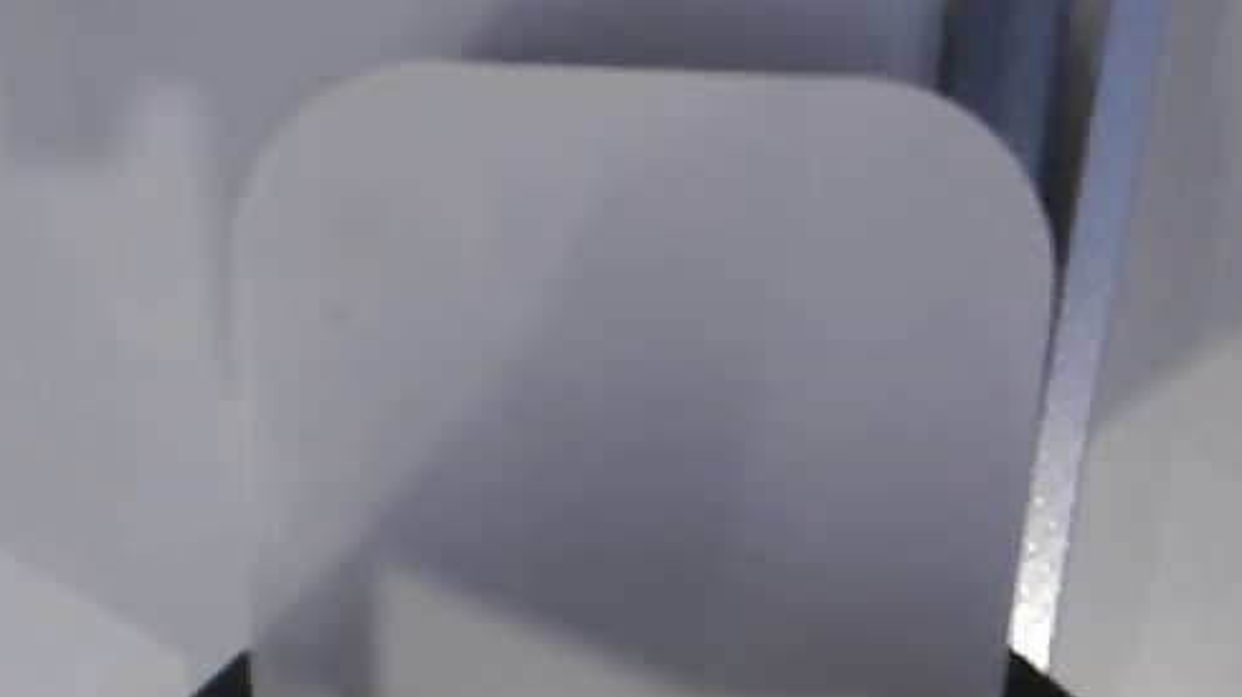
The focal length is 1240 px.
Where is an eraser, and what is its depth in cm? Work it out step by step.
Position in the image: (640, 530)
Opposite edges: (277, 586), (1010, 586)
Apparent span = 1010 − 277 = 733 px
True span ≈ 5.7 cm
Distance = focal length × true span / apparent span = 1240 × 5.7 / 733 = 9.6 cm
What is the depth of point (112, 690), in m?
0.144
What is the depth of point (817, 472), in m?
0.094
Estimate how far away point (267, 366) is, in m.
0.092
